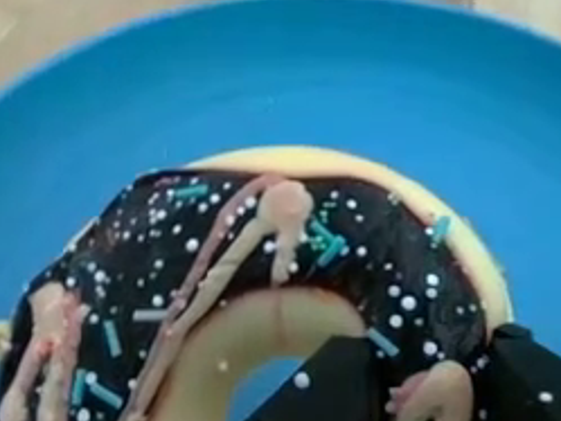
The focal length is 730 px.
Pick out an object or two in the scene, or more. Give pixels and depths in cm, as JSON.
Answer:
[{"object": "chocolate donut", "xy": [239, 372], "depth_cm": 10.3}]

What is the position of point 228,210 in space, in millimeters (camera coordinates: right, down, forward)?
(-7, 0, 100)

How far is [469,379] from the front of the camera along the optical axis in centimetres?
9.2

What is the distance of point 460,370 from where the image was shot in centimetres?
9.2

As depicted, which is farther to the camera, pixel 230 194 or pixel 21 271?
pixel 21 271

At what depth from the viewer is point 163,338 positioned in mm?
99

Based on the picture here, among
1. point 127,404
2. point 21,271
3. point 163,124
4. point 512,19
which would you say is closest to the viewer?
point 127,404

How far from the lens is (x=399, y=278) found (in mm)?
96

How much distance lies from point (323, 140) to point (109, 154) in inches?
2.09

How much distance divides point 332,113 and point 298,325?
0.105m

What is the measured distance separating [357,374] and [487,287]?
24 mm

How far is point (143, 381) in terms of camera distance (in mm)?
99

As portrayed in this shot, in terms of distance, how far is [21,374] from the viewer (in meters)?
0.103

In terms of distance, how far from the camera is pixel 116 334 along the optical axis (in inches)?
3.95

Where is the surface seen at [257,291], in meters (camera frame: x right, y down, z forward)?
(-0.003, 0.011, 0.099)

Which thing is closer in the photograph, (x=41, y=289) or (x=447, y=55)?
(x=41, y=289)

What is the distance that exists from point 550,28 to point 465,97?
0.084 m

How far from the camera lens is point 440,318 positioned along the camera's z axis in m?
0.094
